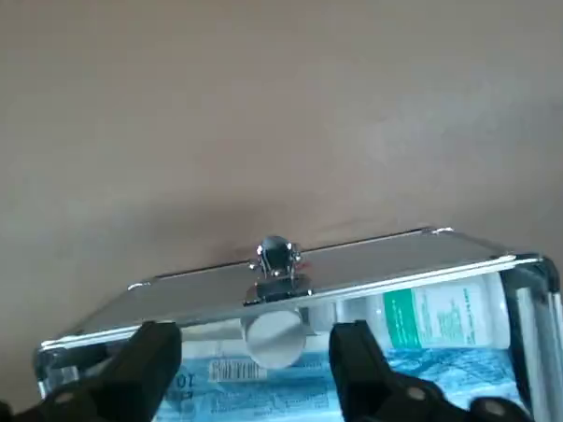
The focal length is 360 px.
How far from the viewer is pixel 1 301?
299mm

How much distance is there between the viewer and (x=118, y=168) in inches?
11.27

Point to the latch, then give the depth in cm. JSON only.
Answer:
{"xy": [274, 259], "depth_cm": 18.5}

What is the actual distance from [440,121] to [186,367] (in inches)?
9.62

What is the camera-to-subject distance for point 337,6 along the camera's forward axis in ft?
0.886

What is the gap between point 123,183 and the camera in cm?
28.7

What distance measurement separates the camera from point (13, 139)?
288 mm

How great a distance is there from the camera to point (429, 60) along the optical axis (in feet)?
0.886

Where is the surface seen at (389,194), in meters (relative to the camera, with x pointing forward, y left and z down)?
(0.279, -0.083, -0.013)

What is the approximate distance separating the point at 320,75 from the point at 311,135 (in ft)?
0.150

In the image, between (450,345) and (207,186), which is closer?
(450,345)

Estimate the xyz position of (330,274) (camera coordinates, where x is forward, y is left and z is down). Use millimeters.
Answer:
(201, -27, 35)

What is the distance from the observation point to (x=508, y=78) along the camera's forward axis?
10.57 inches

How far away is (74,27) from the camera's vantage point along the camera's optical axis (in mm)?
280

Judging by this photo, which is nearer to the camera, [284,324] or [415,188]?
[284,324]

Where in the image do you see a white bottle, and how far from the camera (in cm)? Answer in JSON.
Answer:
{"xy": [436, 316], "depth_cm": 17.6}

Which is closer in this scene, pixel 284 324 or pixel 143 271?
pixel 284 324

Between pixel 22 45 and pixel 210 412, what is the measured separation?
11.98 inches

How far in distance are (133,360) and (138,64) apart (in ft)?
0.801
